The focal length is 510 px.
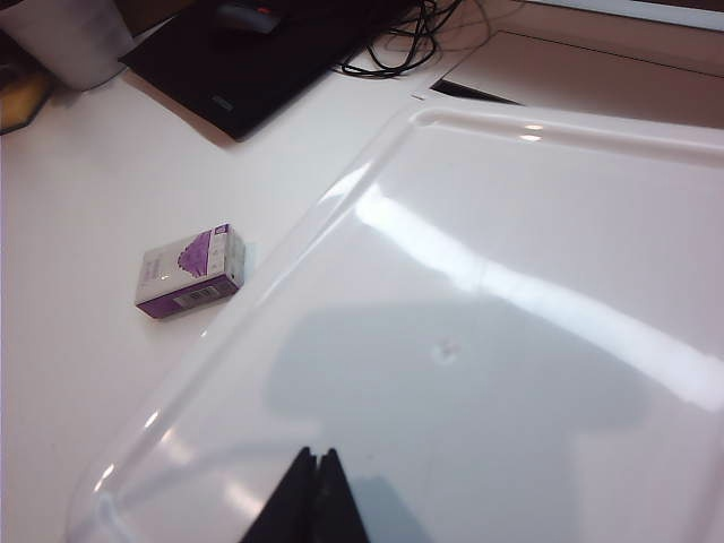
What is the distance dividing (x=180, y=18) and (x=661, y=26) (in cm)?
60.2

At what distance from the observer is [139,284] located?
0.387 m

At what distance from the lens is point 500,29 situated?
1.606ft

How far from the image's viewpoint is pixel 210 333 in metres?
0.367

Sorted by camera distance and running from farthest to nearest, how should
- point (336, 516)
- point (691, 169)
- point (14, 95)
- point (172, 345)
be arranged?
1. point (14, 95)
2. point (172, 345)
3. point (691, 169)
4. point (336, 516)

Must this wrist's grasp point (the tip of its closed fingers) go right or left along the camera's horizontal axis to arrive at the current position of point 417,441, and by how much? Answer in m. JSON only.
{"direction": "right", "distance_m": 0.035}

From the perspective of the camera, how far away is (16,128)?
0.740 m

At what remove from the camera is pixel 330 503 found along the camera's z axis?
8.4 cm

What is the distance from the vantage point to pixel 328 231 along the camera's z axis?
0.394 meters

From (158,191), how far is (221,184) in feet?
0.246

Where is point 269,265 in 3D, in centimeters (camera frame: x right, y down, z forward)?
(-7.5, -0.3, 38.9)

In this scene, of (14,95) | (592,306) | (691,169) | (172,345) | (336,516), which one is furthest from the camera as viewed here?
(14,95)

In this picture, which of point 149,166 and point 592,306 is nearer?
point 592,306

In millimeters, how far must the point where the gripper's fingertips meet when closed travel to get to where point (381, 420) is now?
196

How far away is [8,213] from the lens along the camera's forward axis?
1.927 feet

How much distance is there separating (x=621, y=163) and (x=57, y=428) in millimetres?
428

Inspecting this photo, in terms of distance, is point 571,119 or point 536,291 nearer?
point 536,291

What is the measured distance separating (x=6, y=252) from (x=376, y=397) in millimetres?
459

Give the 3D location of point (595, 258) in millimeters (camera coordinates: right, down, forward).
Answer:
(134, -7, 305)

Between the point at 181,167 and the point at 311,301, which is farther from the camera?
the point at 181,167

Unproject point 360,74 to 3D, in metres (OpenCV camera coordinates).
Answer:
(-0.008, -0.198, 0.521)

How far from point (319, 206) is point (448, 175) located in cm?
10.5

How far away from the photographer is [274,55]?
0.559m

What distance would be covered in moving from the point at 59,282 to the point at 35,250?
3.02 inches

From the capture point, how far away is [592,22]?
45.2cm

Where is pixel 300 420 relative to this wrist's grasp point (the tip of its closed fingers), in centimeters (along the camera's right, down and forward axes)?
(-3.1, 5.1, 20.7)

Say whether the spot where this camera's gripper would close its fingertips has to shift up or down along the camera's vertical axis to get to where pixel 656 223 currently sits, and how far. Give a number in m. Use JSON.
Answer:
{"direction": "up", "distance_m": 0.064}
